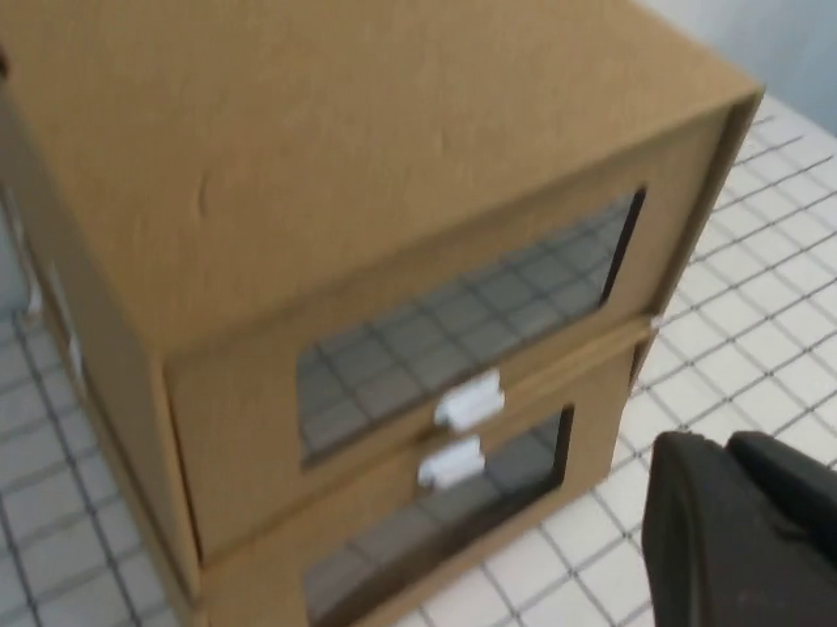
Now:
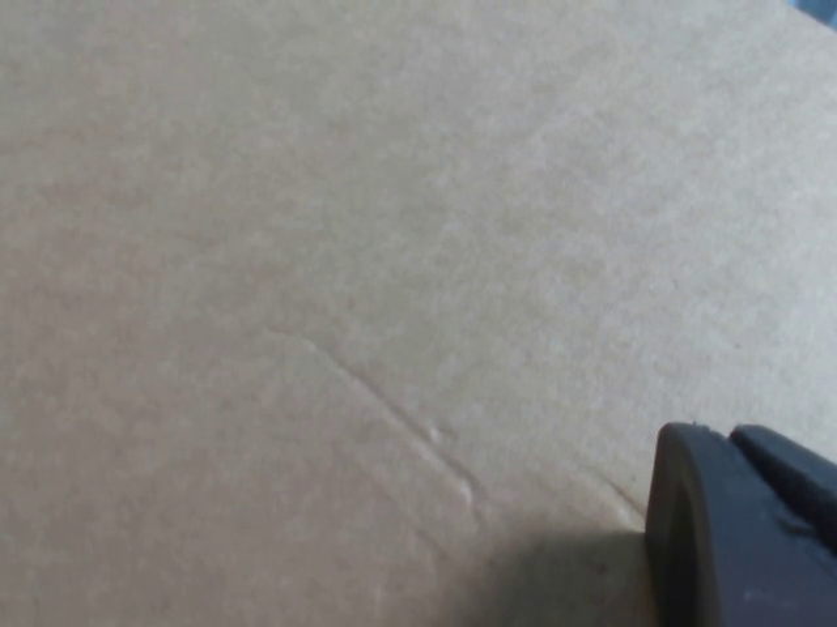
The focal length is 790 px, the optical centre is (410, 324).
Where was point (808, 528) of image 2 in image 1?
on the gripper
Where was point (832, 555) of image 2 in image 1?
on the gripper
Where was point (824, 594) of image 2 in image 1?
on the gripper
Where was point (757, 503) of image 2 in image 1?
on the gripper
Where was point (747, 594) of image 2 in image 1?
on the gripper
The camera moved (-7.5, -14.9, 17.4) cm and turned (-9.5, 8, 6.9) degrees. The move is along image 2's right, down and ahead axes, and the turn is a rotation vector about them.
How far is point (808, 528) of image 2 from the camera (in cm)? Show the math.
In image 1: it moves with the camera, so can't triangulate
Depth by eye ≈ 8.6 cm
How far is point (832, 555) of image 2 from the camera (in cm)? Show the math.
In image 1: it moves with the camera, so can't triangulate
Depth by eye ≈ 8.2 cm
